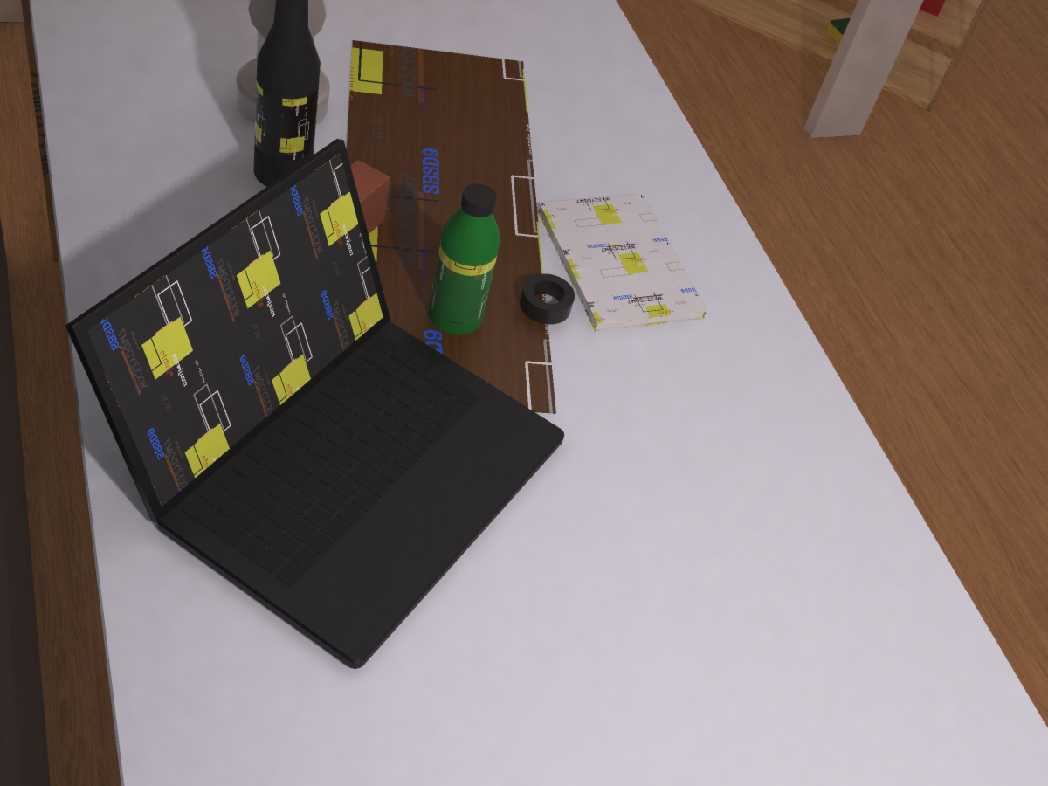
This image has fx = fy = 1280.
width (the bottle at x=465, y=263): 52 mm
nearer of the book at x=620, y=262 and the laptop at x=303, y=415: the laptop
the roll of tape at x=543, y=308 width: 50 mm
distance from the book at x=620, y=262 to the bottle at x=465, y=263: 226 mm
